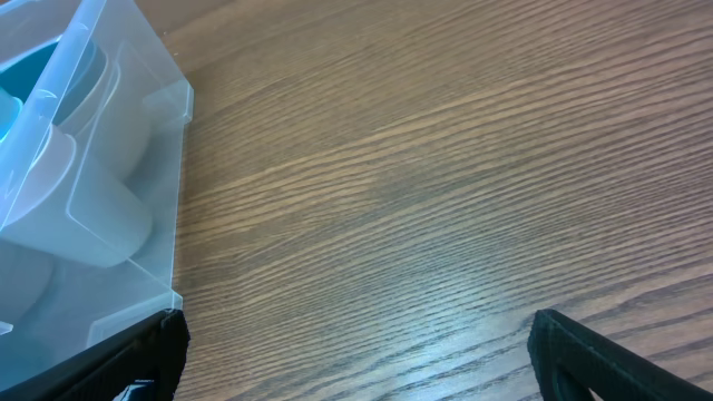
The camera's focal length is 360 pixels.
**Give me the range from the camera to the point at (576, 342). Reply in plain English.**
About 7.5 cm from the camera.

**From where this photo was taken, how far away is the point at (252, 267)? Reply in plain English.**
It's 25.3 cm away.

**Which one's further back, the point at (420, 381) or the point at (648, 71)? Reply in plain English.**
That would be the point at (648, 71).

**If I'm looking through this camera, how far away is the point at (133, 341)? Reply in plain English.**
The point at (133, 341) sits about 7.4 cm away.

